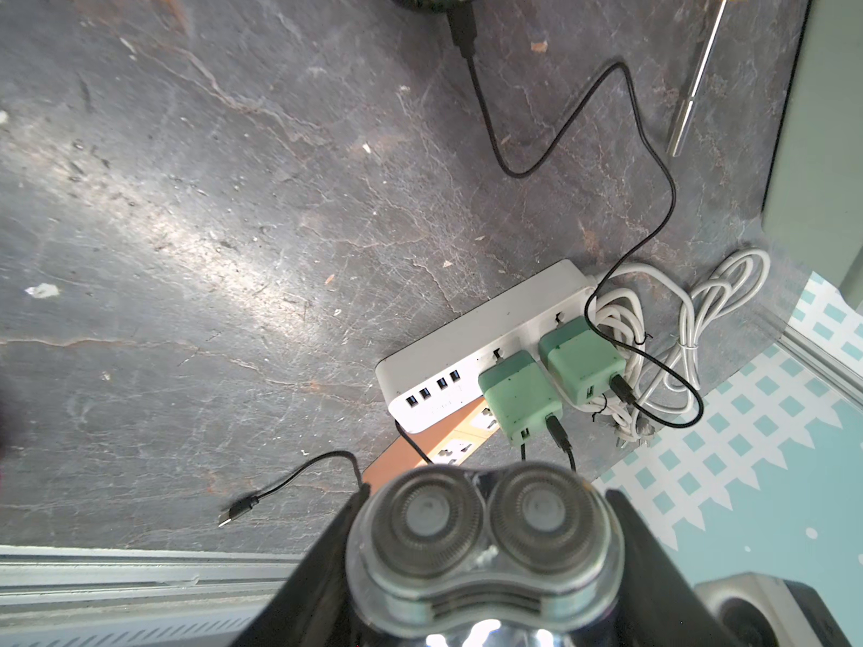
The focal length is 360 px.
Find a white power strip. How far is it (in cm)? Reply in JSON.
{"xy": [427, 376], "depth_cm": 22.7}
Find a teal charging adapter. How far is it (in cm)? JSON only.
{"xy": [582, 360], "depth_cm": 23.5}
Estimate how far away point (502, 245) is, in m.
0.228
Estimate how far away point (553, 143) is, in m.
0.188
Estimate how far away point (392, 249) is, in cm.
19.3
